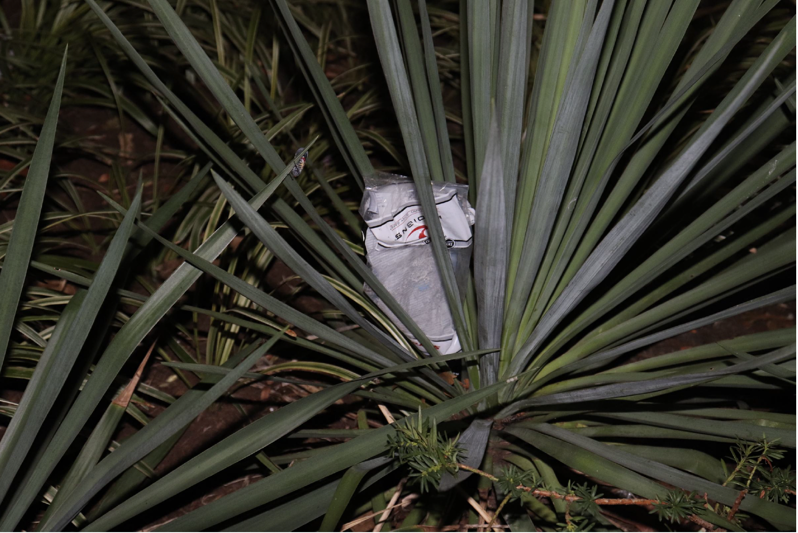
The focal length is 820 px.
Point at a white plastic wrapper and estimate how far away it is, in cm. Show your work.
Pixel: (416, 252)
Edges: (401, 177), (441, 352)
Apparent size = √((441 - 401)² + (352 - 177)²) = 180 px
True size ≈ 19.5 cm
Depth = focal length · true size / apparent size = 820 · 19.5 / 180 = 88.8 cm
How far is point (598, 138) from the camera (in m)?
0.814
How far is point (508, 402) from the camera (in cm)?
83.2
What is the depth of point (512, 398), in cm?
83.3
